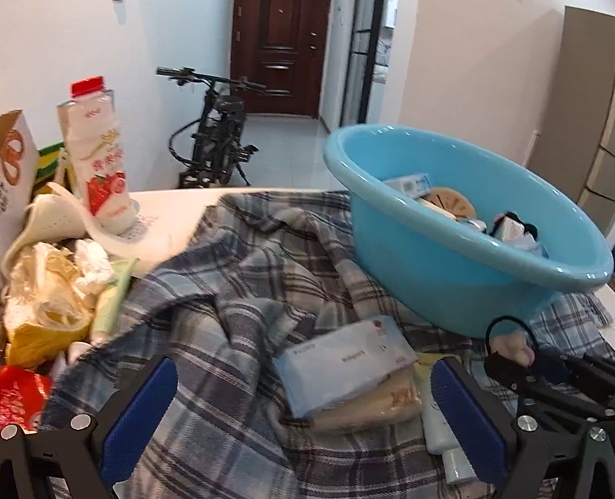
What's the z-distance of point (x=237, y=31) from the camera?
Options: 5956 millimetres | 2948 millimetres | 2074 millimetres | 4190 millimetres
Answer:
2948 millimetres
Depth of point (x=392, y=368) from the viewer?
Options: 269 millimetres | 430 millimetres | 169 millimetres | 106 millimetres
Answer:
169 millimetres
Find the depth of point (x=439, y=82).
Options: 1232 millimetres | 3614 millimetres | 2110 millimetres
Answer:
1232 millimetres
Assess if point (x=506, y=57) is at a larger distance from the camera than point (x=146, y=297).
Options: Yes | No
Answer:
Yes
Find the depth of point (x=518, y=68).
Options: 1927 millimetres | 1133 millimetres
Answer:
1133 millimetres
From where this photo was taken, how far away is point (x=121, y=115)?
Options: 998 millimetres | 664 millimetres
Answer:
998 millimetres
